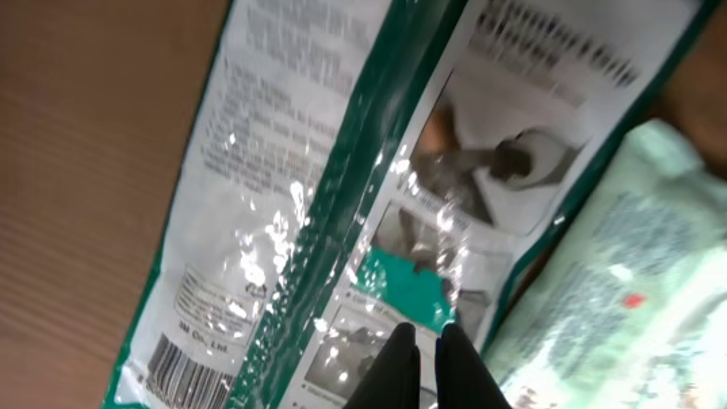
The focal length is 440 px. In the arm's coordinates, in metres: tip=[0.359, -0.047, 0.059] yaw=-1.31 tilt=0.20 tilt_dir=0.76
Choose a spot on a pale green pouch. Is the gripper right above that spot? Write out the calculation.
Pale green pouch: pixel (677, 299)
Going straight down, the gripper lands at: (436, 248)
Error right in the image ≈ 0.076 m
Error up in the image ≈ -0.011 m
Image right, in the arm's axes = (cos(yaw), sin(yaw)) = (cos(-1.31), sin(-1.31)) = (0.258, -0.966)
Image up, in the arm's axes = (-sin(yaw), cos(yaw)) = (0.966, 0.258)
Move = error right * image right + error up * image up = 0.076 * (0.258, -0.966) + (-0.011) * (0.966, 0.258) = (0.009, -0.076) m
New position = tip + move = (0.359, -0.047) + (0.009, -0.076) = (0.368, -0.123) m
Length of the move = sqrt(0.009^2 + (-0.076)^2) = 0.077 m
Lined up (within 0.02 m)? 0.077 >= 0.02, so no
